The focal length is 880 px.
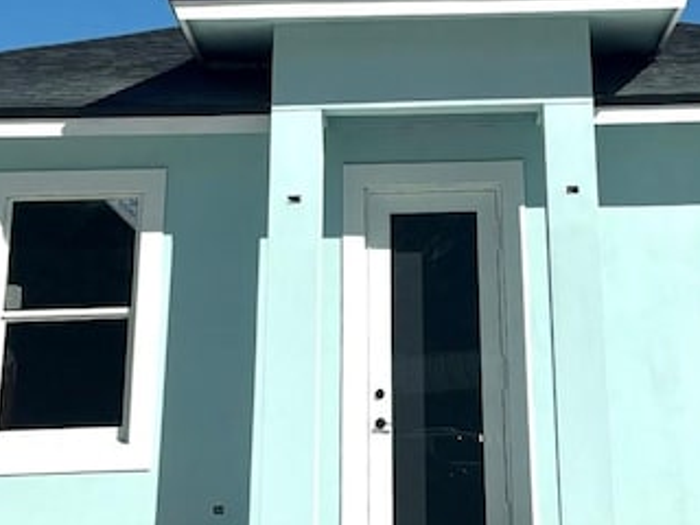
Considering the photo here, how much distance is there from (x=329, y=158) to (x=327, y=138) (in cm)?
15

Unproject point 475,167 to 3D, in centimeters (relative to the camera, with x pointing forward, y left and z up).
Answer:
(663, -96, 72)

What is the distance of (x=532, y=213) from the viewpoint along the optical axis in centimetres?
649

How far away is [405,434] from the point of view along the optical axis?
6.31 m

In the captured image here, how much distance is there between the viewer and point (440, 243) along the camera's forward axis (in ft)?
21.7

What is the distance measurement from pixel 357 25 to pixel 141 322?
267cm

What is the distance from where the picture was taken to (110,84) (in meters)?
7.38

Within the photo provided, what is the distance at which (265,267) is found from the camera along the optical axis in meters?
6.31

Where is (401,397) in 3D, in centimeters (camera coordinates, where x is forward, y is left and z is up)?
(638, -38, -98)

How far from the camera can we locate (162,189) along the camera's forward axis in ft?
22.4

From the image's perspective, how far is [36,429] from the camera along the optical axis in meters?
6.59

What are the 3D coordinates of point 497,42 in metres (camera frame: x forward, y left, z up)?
(6.15, -1.04, 1.55)

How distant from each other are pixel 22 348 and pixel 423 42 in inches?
146

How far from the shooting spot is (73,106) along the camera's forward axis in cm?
673

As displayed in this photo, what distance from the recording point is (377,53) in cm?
621

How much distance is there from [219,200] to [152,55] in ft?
7.74

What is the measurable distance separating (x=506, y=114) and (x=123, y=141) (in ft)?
9.59

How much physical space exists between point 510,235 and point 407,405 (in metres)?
1.48
